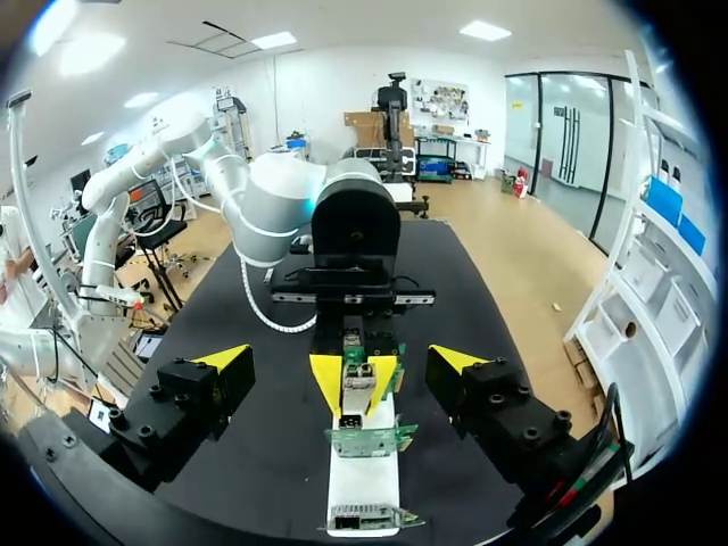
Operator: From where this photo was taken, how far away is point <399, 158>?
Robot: 1.96 m
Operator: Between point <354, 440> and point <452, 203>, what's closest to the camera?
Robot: point <354, 440>
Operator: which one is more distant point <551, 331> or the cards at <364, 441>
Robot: point <551, 331>
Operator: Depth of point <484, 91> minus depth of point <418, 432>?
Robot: 2.71 m
